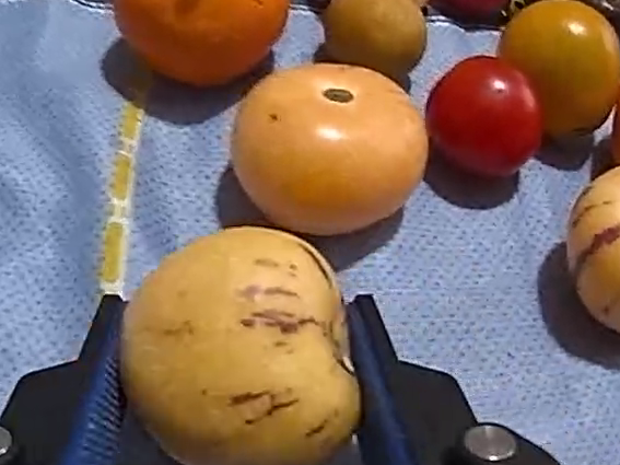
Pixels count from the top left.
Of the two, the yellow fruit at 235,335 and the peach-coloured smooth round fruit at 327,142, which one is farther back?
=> the peach-coloured smooth round fruit
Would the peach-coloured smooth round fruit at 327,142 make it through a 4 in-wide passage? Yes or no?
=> yes
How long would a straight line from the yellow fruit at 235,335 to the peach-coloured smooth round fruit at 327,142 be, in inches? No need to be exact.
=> 2 in
